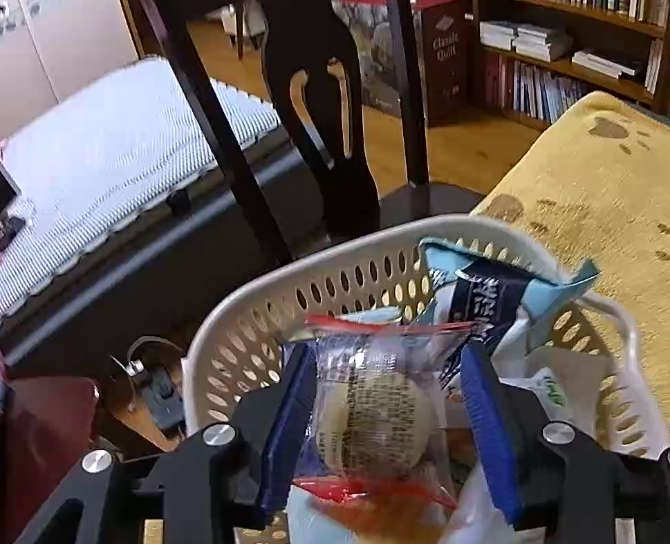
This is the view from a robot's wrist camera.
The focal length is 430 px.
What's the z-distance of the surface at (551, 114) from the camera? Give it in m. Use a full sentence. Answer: The surface at (551, 114) lies at roughly 1.528 metres from the camera.
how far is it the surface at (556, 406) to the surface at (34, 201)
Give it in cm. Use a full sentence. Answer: Taking depth into account, the surface at (556, 406) and the surface at (34, 201) are 161.5 centimetres apart.
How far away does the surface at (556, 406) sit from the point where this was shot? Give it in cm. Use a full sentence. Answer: The z-distance from the camera to the surface at (556, 406) is 11.7 centimetres.
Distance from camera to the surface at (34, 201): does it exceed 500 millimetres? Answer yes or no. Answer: Yes
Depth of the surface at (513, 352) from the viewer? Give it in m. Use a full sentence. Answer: The surface at (513, 352) has a depth from the camera of 0.140 metres.
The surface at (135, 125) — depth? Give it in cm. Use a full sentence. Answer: Looking through the camera, the surface at (135, 125) is about 139.5 centimetres away.
